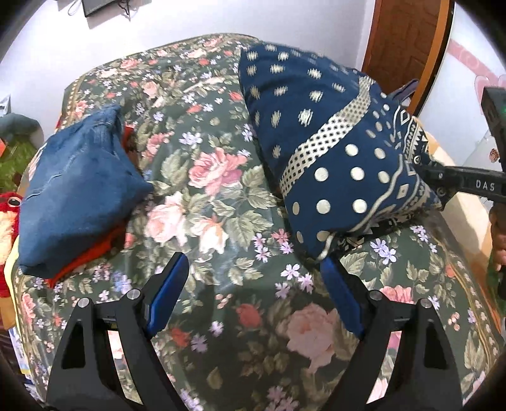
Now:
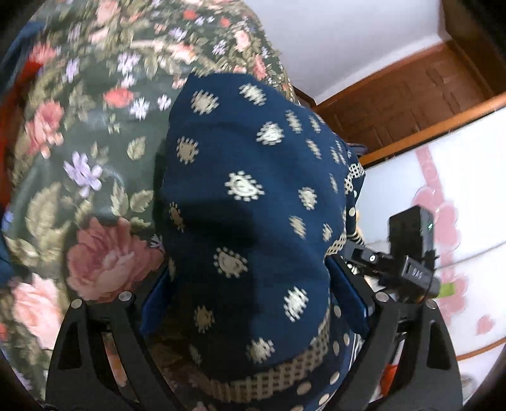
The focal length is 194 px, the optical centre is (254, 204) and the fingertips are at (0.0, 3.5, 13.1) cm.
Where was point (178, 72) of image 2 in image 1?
[218, 87]
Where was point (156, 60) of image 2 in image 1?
[203, 89]
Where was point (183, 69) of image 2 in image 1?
[221, 85]
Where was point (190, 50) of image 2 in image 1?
[219, 77]
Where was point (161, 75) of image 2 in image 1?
[211, 92]
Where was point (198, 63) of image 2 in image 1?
[227, 79]
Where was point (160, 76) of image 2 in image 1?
[210, 93]
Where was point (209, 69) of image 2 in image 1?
[234, 78]
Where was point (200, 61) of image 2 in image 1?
[227, 78]
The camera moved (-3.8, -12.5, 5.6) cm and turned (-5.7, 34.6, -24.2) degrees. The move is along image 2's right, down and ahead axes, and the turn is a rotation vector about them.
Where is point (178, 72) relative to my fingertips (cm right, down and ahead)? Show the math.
Match in image 1: (218, 87)
Lens distortion: large, but it mostly cancels out here
Without the rotation = (218, 87) rotated by (5.7, -34.6, 24.2) degrees = (144, -15)
Parallax in y = -15 − 72 = -87 px
Pixels from centre = -15 − 204 = -219 px
Depth = (focal length × move down − pixels from centre × move ahead) ÷ parallax = (194 × (-12.5) − (-219) × 5.6) ÷ (-87) = (-2425 − (-1226.4)) ÷ (-87) = -1198.6 ÷ (-87) = 13.8 cm
Right of the camera ≈ -7.0 cm
Down from the camera ≈ -12.0 cm
From the fingertips = (right, down, depth) − fingertips = (-7.0, -12.0, 13.8) − (0.0, 3.5, 13.1) = (-7.0, -15.5, 0.7) cm
Is that point where the fingertips would close? no
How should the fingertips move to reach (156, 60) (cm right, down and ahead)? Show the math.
Match in image 1: (203, 89)
Lens distortion: large, but it mostly cancels out here
Without the rotation = (203, 89) rotated by (5.7, -34.6, 24.2) degrees = (119, -34)
Parallax in y = -34 − 60 = -94 px
Pixels from centre = -34 − 204 = -238 px
Depth = (focal length × move down − pixels from centre × move ahead) ÷ parallax = (194 × (-12.5) − (-238) × 5.6) ÷ (-94) = (-2425 − (-1332.8)) ÷ (-94) = -1092.2 ÷ (-94) = 11.6 cm
Right of the camera ≈ -8.3 cm
Down from the camera ≈ -12.2 cm
From the fingertips = (right, down, depth) − fingertips = (-8.3, -12.2, 11.6) − (0.0, 3.5, 13.1) = (-8.3, -15.7, -1.5) cm
Is that point where the fingertips would close? no
